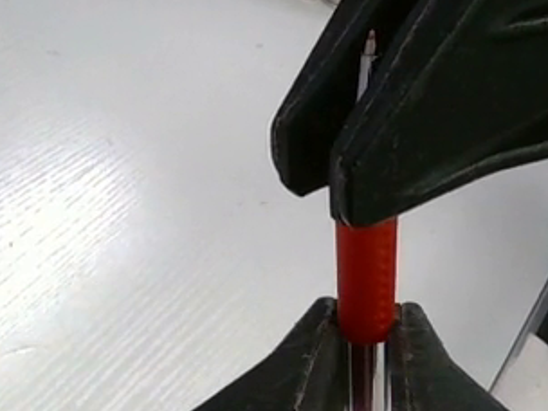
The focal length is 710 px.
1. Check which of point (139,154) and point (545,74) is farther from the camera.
point (139,154)
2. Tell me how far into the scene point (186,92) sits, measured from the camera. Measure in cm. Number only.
48.0
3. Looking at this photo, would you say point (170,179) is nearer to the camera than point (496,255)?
yes
